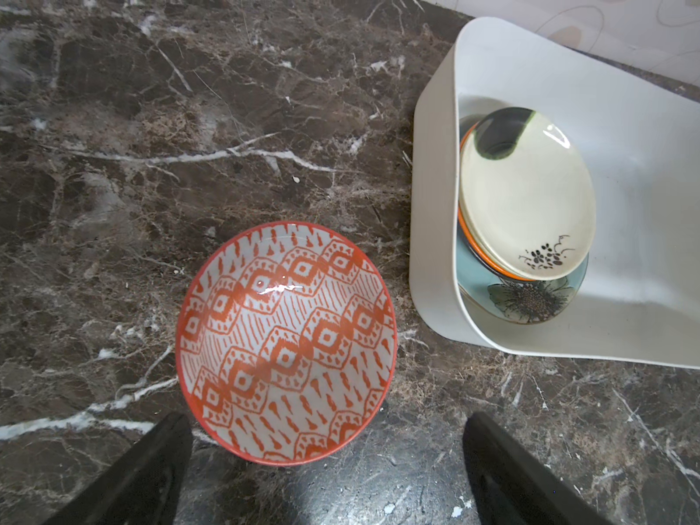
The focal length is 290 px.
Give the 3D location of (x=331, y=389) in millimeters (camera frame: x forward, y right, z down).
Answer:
(186, -12, 75)

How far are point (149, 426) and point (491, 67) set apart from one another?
0.408m

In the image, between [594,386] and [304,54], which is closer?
[304,54]

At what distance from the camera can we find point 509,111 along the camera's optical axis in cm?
28.5

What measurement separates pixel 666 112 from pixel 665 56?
0.207m

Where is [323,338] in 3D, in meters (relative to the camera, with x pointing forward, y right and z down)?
(0.203, -0.019, 0.049)

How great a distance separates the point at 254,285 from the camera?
0.617 ft

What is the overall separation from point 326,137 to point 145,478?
0.851 ft

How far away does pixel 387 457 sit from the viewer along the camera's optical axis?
0.801 ft

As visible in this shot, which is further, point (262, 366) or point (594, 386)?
point (594, 386)

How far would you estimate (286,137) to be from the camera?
258 mm

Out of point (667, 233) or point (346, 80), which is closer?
point (346, 80)

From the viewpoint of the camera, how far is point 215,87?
0.243 m

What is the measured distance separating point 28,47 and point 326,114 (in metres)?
0.230

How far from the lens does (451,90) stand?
23.0 cm

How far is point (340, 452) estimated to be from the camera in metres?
0.232

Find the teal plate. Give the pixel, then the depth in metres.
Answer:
(519,295), 0.298 metres

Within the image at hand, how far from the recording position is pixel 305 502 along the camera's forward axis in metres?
0.218
